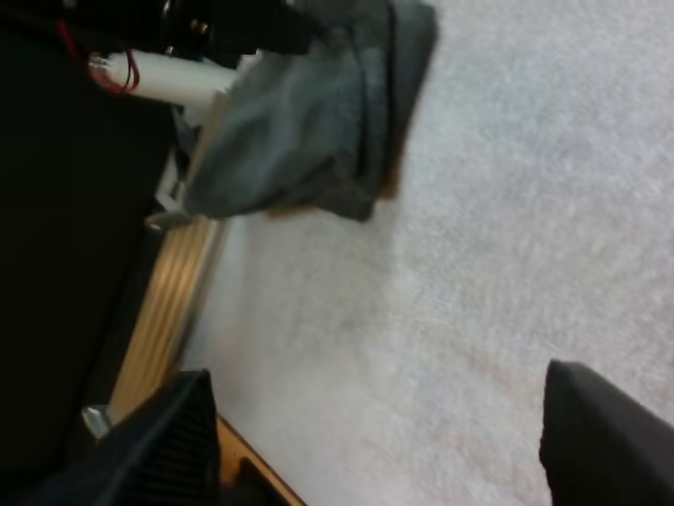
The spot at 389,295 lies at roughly 43.3 cm from the camera.
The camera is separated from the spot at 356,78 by 42.0 cm.
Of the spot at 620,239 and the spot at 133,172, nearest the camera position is the spot at 620,239.
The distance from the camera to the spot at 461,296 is 38.9 cm.
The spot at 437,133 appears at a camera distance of 41.8 cm.
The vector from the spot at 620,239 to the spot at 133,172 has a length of 66.7 cm.
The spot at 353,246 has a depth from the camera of 46.6 cm.
